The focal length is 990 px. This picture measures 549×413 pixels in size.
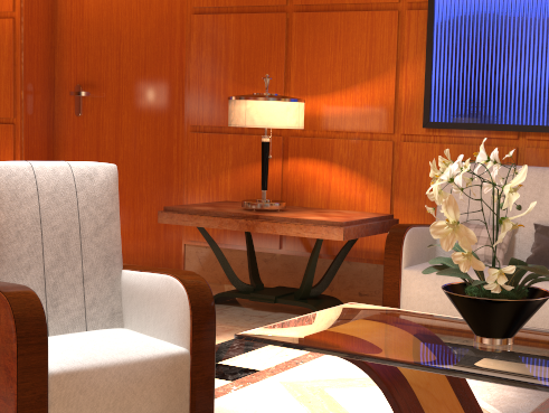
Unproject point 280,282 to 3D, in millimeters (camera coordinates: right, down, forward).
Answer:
(40, 514, 6695)

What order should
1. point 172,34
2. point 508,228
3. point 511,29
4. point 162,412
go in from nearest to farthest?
point 508,228
point 162,412
point 511,29
point 172,34

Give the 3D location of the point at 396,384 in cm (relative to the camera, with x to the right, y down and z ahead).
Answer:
(36, 53, 291)

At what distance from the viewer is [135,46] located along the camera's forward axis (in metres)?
7.61

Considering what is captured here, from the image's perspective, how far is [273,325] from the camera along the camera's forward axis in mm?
3157

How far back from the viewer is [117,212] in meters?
3.72

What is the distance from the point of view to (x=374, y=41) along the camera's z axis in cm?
618

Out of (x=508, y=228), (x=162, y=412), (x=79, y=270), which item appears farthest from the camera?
(x=79, y=270)

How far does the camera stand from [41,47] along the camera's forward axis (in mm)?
7916

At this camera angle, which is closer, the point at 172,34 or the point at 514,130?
the point at 514,130

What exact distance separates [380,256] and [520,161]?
108 cm

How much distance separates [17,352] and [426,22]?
3.77 metres

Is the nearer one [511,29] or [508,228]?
[508,228]

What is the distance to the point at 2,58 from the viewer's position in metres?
7.82

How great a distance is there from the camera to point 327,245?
643cm

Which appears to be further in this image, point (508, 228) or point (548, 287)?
point (548, 287)

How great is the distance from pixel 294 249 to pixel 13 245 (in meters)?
3.30

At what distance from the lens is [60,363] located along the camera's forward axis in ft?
10.3

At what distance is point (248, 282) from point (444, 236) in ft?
13.9

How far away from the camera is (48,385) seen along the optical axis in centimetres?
307

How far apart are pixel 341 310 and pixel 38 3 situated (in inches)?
206

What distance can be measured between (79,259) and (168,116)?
4021mm

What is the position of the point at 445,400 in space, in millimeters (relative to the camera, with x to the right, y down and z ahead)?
(536, 607, 3063)
